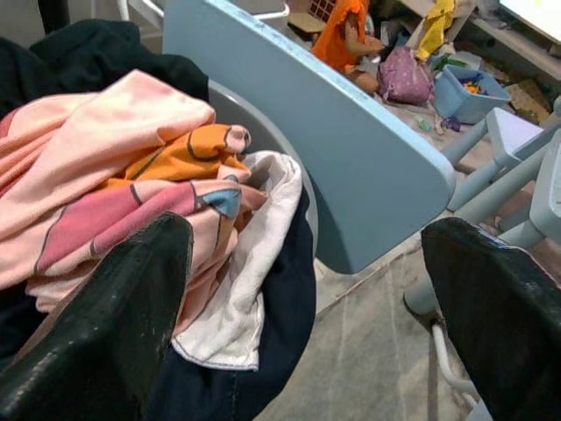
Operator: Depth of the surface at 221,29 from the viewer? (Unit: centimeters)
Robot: Somewhere near 39.1 centimeters.
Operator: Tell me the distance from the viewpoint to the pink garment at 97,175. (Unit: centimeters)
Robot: Its depth is about 19.4 centimeters.
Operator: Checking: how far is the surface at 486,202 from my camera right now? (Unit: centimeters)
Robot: I'd estimate 110.1 centimeters.
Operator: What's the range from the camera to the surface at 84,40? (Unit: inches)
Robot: Estimated at 12.8 inches.
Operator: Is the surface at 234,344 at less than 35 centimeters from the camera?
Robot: yes
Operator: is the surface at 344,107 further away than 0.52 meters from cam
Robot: no
